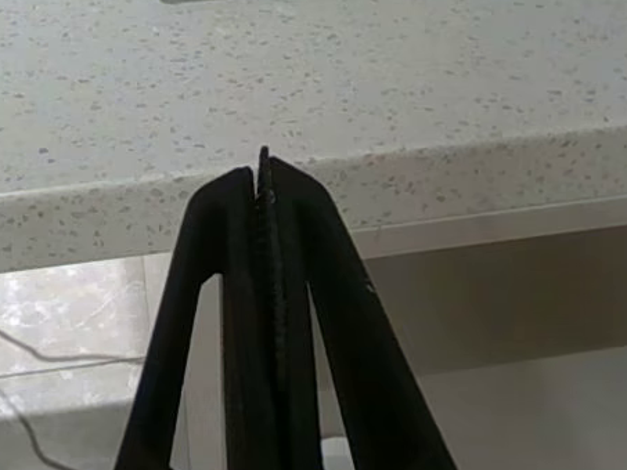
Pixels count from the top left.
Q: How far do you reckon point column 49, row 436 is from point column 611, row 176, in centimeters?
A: The distance is about 106.2 cm.
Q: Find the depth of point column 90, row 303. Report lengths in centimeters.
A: About 143.7 cm from the camera.
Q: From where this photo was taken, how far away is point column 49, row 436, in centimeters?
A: It's 126.0 cm away.
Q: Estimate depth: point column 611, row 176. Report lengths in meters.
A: About 0.380 m.
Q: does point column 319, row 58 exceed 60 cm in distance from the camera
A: No
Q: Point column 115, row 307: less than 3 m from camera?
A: Yes
